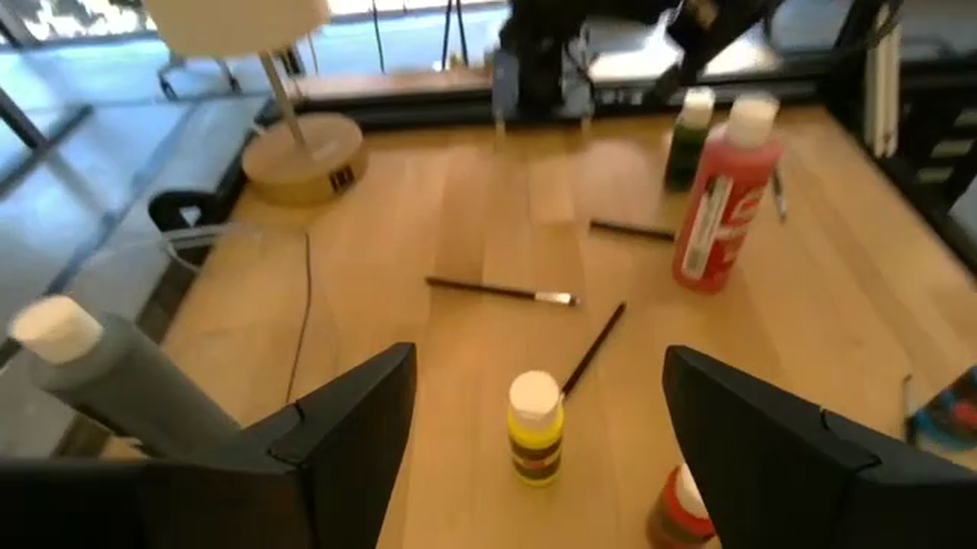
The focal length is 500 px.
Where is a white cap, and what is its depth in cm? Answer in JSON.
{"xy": [58, 333], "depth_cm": 23.9}
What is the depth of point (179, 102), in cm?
254.1
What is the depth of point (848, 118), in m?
0.587
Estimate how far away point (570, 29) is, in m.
0.555
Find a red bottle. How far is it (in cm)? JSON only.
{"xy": [741, 153], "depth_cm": 33.8}
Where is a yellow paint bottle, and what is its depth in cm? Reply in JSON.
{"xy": [535, 395], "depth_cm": 26.9}
